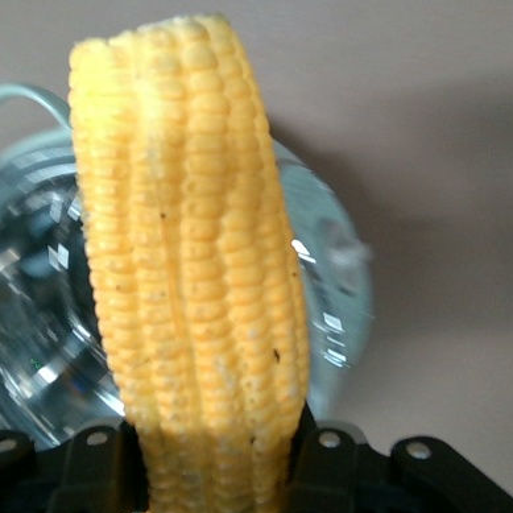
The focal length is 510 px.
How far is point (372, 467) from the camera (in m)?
0.11
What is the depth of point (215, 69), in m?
0.11
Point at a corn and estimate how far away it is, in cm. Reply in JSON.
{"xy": [198, 282], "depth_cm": 11.1}
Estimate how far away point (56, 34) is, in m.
0.38
